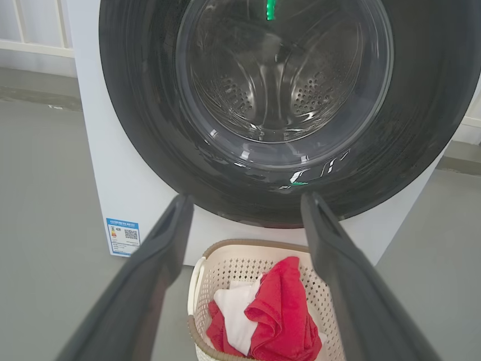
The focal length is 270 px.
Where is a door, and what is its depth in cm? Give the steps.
Pixel: (426, 72)
Edge pixels: (109, 94), (472, 94)
Span in pixels = 472 - 109 = 363 px
Actual span ≈ 51.4 cm
Distance = focal length * actual span / span in pixels = 270 * 51.4 / 363 = 38.2 cm
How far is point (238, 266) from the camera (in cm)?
60.9
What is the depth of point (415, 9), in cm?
32.9
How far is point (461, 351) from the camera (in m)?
0.600
